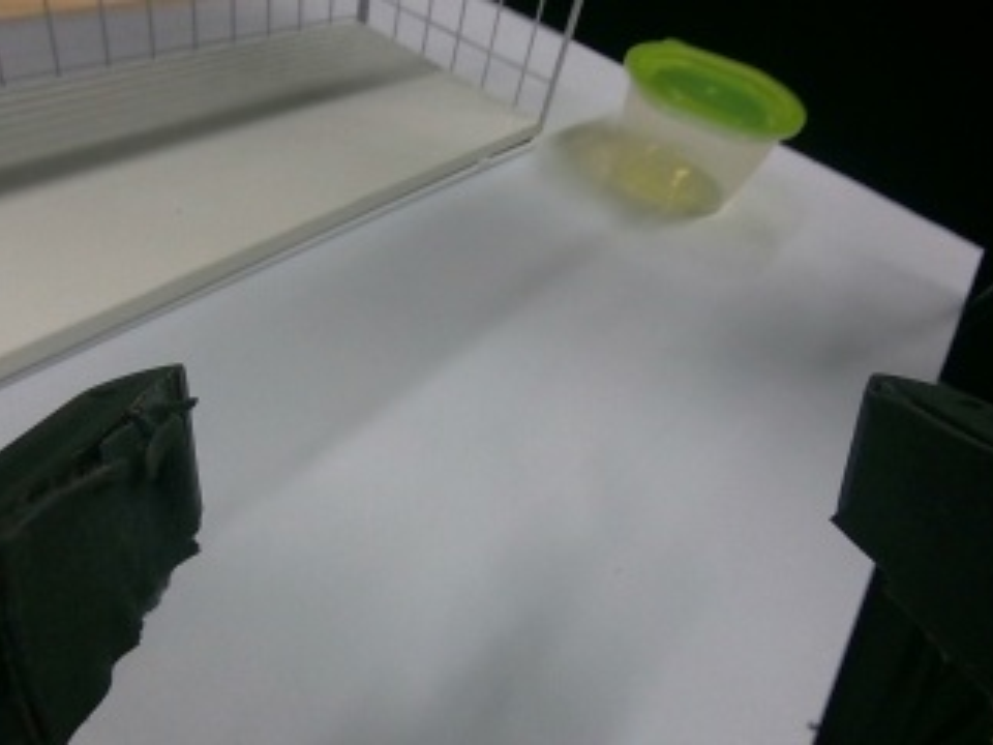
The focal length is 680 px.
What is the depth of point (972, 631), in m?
0.068
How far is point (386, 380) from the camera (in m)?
0.252
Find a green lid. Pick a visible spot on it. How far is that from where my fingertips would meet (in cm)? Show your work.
Where the fingertips would meet: pixel (513, 417), depth: about 11.4 cm
Green lid: pixel (696, 85), depth: about 37.8 cm
Ahead = object depth - fingertip depth = 37.8 - 11.4 = 26.4 cm
Right of the fingertips: about 12.6 cm
Down from the fingertips: about -17.0 cm
Straight-line distance = sqrt(ahead^2 + right^2 + down^2) = sqrt(26.4^2 + 12.6^2 + (-17.0)^2) = 33.8 cm
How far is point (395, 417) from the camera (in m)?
0.240
